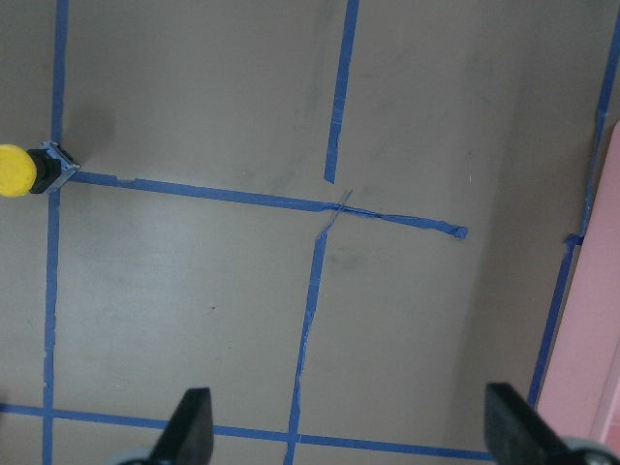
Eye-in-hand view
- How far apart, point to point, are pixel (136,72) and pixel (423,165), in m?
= 0.265
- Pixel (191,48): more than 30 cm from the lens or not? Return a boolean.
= True
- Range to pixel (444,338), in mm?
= 440
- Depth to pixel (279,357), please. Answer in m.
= 0.439
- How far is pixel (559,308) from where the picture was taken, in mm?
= 437
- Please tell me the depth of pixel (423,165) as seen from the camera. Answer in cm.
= 40.8
